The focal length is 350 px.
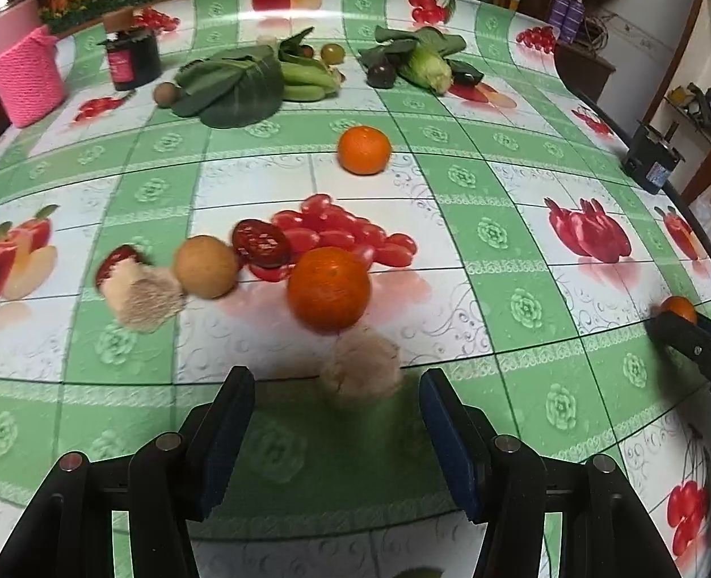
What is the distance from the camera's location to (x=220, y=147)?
0.668 ft

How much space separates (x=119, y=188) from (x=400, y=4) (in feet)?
1.385

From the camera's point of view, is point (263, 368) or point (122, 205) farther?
point (122, 205)

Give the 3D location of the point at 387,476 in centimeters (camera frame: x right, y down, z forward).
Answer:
(1.2, 6.7, 11.2)

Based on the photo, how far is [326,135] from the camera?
0.221 metres

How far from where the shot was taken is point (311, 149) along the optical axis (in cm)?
21.0

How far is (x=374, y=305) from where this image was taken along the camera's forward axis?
5.97 inches

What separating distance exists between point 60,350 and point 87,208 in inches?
3.78

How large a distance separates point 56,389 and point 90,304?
0.045 metres

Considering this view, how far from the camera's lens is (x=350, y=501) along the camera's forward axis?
10.6 cm

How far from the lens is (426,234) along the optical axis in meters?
0.179

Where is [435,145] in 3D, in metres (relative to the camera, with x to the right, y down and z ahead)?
(0.058, -0.102, 0.231)

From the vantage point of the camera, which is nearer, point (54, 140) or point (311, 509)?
point (311, 509)

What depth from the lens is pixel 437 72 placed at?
0.266m

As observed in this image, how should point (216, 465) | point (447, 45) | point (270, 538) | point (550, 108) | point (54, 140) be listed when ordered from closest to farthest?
point (216, 465) < point (270, 538) < point (54, 140) < point (447, 45) < point (550, 108)

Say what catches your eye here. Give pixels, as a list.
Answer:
- pink knitted jar (22,63)

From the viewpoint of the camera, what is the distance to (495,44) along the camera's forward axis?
396 millimetres

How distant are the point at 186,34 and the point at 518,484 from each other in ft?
1.707
